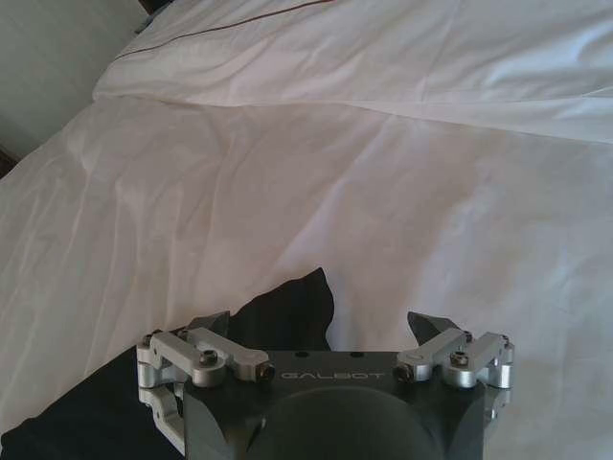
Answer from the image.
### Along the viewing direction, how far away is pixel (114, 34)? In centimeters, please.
294.9 centimeters

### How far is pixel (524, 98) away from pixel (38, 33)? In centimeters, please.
340.5 centimeters

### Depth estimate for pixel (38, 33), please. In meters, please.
2.667 meters

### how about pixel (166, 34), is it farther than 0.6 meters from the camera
yes

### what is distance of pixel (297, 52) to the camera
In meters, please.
0.532 meters

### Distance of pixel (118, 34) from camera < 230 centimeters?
no

